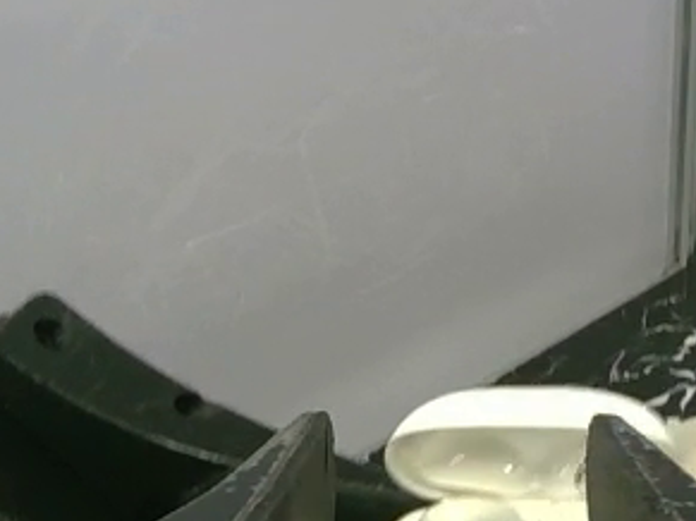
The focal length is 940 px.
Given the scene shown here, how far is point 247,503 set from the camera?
0.345 feet

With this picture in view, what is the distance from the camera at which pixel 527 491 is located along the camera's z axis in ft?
0.514

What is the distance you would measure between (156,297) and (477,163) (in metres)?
0.273

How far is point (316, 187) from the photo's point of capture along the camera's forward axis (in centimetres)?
68.4

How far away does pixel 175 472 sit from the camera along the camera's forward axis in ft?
0.625

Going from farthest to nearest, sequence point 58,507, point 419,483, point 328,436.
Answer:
point 58,507 → point 419,483 → point 328,436

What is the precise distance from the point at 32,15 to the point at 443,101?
297 mm

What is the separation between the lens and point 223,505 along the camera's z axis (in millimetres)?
105

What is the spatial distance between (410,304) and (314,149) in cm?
17.1

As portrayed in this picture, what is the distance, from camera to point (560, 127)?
78.6cm

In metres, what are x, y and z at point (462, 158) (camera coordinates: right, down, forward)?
(0.092, -0.080, 0.743)

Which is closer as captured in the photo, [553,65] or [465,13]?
[465,13]

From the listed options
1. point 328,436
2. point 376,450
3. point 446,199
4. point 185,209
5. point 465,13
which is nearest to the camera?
point 328,436

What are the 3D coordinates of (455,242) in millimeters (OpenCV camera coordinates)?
(90, -15, 776)

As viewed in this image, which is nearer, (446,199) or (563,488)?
(563,488)

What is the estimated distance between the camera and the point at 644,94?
823mm

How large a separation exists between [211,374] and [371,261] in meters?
0.149

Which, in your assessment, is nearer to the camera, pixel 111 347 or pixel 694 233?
pixel 111 347

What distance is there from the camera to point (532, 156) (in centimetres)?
78.2

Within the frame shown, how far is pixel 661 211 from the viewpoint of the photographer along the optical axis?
90.2 centimetres

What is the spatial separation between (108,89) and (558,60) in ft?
1.184

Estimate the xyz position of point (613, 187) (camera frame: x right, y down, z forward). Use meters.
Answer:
(0.246, -0.068, 0.850)

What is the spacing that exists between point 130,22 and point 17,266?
0.162 meters
